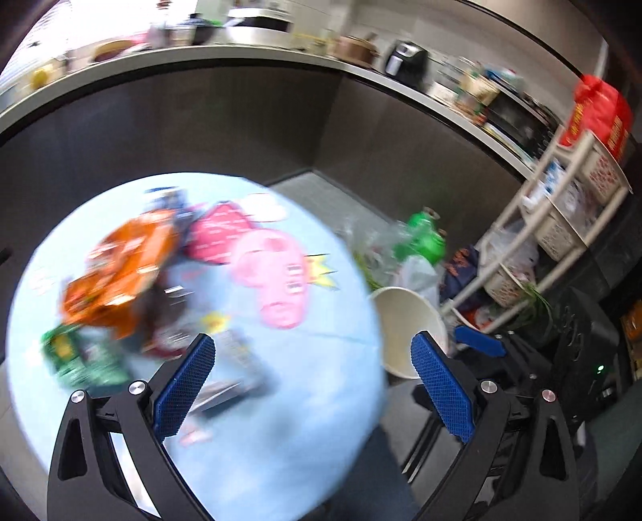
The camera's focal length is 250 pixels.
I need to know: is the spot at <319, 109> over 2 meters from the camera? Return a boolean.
False
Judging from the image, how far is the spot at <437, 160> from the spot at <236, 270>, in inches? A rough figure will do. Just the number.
47
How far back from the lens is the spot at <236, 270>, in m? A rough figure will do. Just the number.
0.30
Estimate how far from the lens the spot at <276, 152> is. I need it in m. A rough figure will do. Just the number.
1.21
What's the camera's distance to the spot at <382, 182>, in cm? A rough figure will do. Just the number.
134
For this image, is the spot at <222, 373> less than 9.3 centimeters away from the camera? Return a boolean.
False
